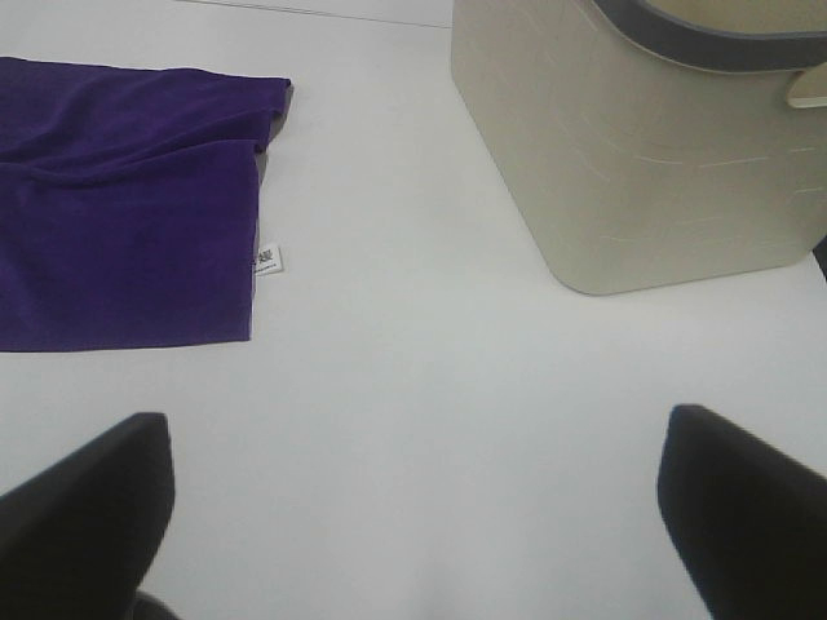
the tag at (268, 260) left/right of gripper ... left
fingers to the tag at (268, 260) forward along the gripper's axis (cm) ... 33
